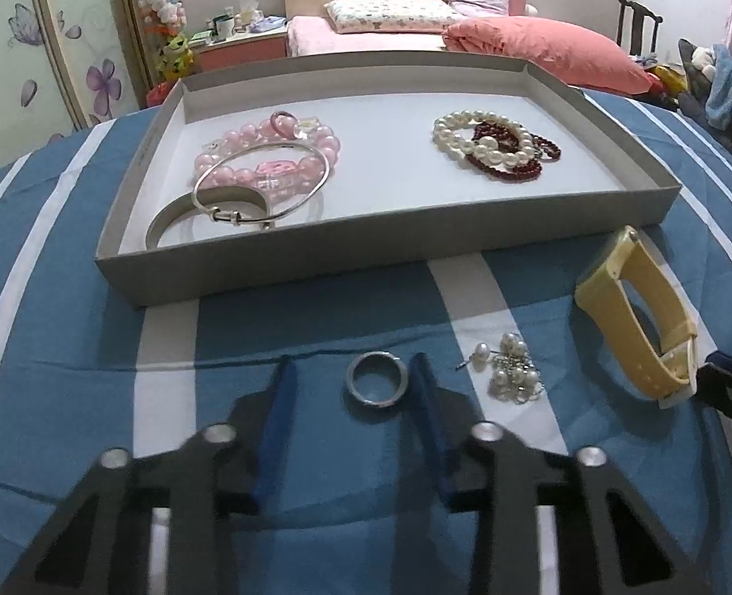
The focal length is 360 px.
need distance the pink quilt located at (x=542, y=44) to the grey tray located at (x=296, y=270)
A. 16.0 cm
B. 61.1 cm
C. 31.3 cm
D. 119.4 cm
Answer: D.
Tell me the distance from the viewpoint to the pink quilt located at (x=542, y=44).
A. 139.0 cm
B. 82.8 cm
Answer: B.
What's the camera depth reading for the grey tray located at (x=296, y=270)?
A. 9.5 cm
B. 4.1 cm
C. 14.5 cm
D. 6.2 cm
Answer: C.
Who's farther from the camera here, the surface at (x=437, y=525) or the surface at (x=321, y=195)?
A. the surface at (x=321, y=195)
B. the surface at (x=437, y=525)
Answer: A.
I'd like to know the distance between the surface at (x=446, y=123) and the surface at (x=437, y=525).
A. 23.2 cm
B. 48.7 cm
Answer: A.
Estimate depth: the surface at (x=312, y=266).
A. 25.1 cm
B. 14.4 cm
C. 8.3 cm
Answer: B.
Compute the depth of the surface at (x=590, y=115) in camera coordinates.
A. 10.5 cm
B. 7.2 cm
C. 15.3 cm
D. 22.3 cm
Answer: D.
Find the distance between the surface at (x=590, y=115) and the surface at (x=542, y=368).
A. 13.9 cm
B. 22.8 cm
Answer: B.
